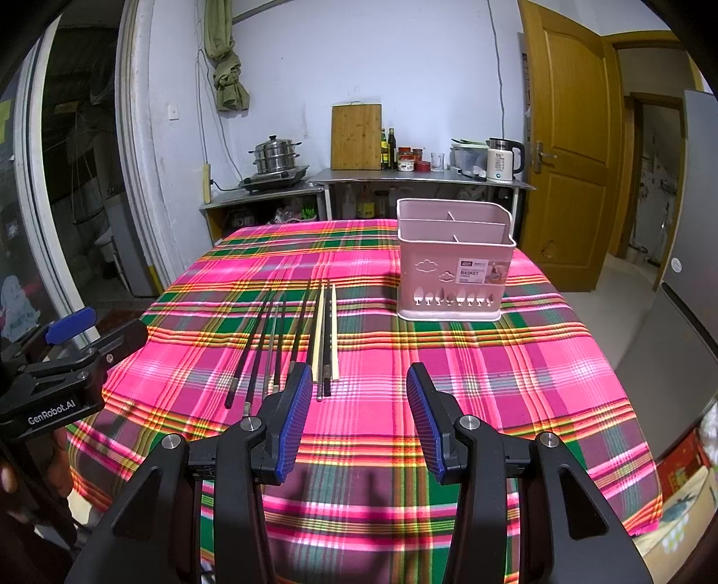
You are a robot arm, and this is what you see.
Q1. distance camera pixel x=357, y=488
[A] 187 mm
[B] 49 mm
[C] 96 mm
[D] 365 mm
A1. [A]

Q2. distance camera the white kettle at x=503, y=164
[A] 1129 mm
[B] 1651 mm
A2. [A]

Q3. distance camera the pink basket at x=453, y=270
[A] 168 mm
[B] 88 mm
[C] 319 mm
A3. [C]

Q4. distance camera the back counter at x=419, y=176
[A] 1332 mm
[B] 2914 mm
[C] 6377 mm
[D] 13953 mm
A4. [A]

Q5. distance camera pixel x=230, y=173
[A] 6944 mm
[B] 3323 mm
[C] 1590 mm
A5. [C]

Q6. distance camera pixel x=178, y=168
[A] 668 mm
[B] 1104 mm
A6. [B]

